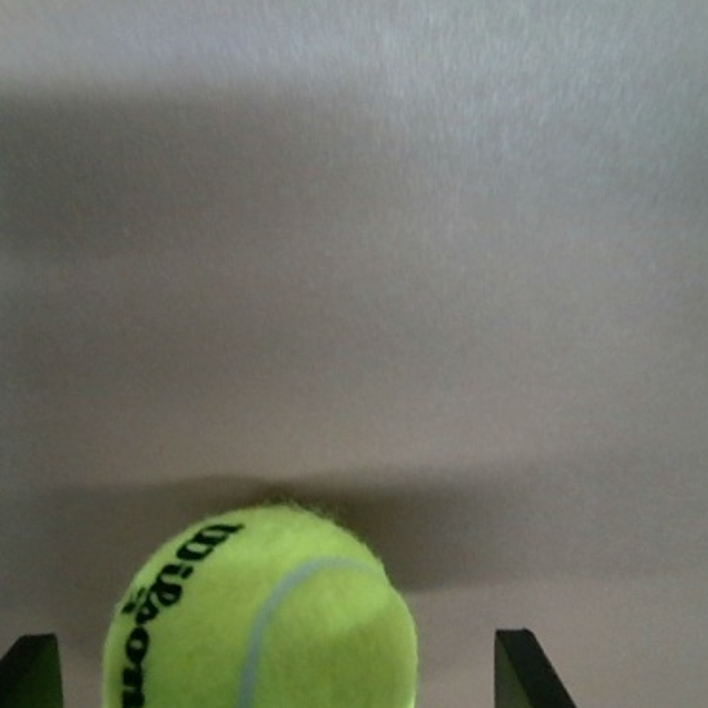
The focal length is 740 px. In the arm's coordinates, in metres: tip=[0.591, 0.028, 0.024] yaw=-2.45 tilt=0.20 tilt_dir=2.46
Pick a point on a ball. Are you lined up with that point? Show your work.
Ball: at (260, 665)
Going straight down, the gripper lands at: (278, 645)
Offset right in the picture ≈ -0.002 m
Offset up in the picture ≈ 0.015 m, after correcting for the viewing angle (in raw pixels, the point is below the landing spot)
Picture right, in the arm's axes = (cos(yaw), sin(yaw)) = (cos(-2.45), sin(-2.45)) = (-0.770, -0.638)
Picture up, in the arm's axes = (-sin(yaw), cos(yaw)) = (0.638, -0.770)
Move = offset right · picture right + offset up · picture up = -0.002 · (-0.770, -0.638) + 0.015 · (0.638, -0.770) = (0.011, -0.010) m
Target = tip + move = (0.591, 0.028) + (0.011, -0.010) = (0.602, 0.018) m
Length of the move = √(0.011² + (-0.010)²) = 0.015 m
Lined up (within 0.02 m)? 0.015 < 0.02, so yes
